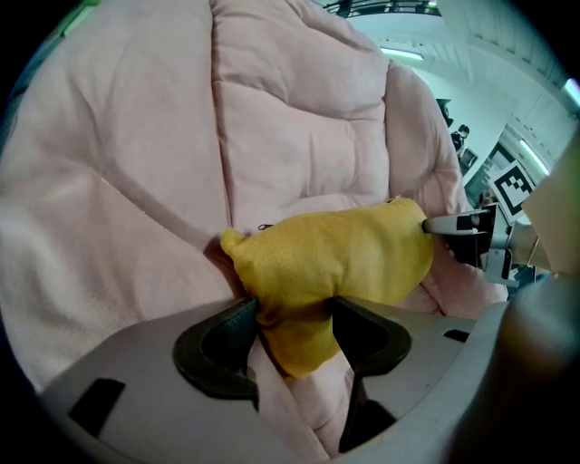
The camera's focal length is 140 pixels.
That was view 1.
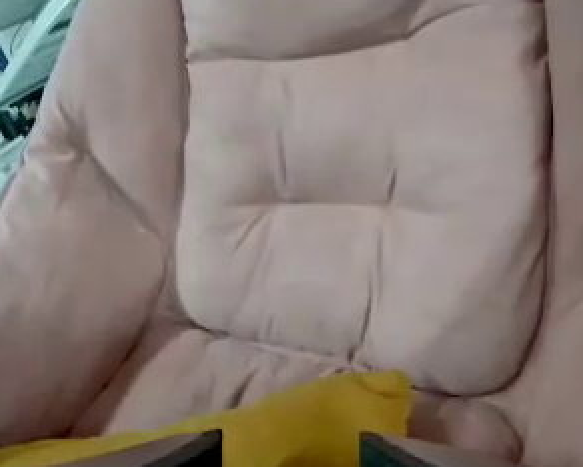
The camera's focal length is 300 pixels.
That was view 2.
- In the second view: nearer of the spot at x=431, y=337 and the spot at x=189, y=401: the spot at x=431, y=337
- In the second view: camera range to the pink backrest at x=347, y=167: 25.3 cm
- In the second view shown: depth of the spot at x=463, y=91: 19.2 cm
